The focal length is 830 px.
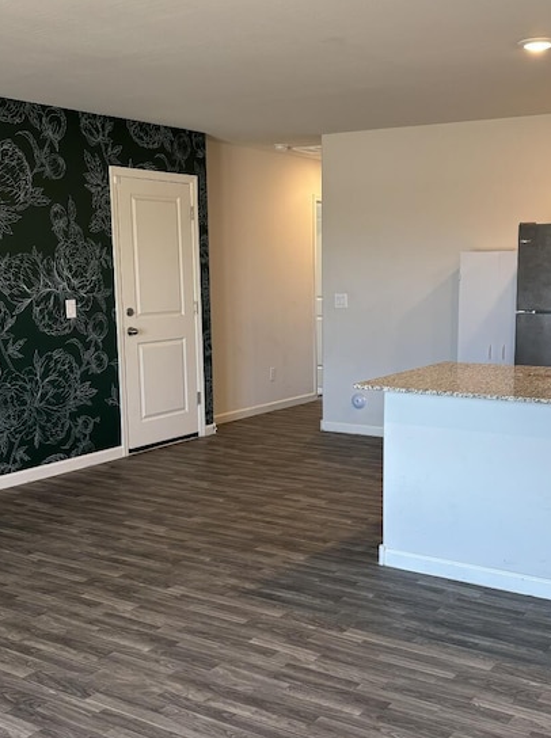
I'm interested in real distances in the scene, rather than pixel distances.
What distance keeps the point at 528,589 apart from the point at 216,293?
14.9 feet

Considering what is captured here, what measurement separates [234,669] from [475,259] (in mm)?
3803

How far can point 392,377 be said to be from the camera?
395 cm

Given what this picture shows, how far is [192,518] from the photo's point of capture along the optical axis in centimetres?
477

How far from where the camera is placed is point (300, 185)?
8.59 m

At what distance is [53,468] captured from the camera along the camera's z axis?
5.85 metres

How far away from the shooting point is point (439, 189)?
639 cm

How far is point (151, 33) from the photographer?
151 inches

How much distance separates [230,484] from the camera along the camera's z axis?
548 cm

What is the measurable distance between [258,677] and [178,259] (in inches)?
174

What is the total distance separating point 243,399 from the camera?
26.1ft

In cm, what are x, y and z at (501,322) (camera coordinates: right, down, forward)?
(158, -33, 577)

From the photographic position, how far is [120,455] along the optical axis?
6.37 metres

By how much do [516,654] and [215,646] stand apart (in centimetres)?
114

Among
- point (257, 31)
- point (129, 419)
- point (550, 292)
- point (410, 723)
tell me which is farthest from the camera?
point (129, 419)

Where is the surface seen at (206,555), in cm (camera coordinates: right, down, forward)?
(-34, 93, 415)

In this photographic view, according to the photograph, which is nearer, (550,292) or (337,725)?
(337,725)

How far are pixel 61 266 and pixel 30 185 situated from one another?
570 mm

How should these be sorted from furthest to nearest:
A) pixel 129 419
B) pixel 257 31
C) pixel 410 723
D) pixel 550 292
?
pixel 129 419 → pixel 550 292 → pixel 257 31 → pixel 410 723

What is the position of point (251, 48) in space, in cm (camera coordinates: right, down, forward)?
(-11, -153, 407)

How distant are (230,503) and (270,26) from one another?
269 cm

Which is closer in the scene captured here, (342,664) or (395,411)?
(342,664)

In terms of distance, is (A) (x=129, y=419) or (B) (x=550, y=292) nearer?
(B) (x=550, y=292)
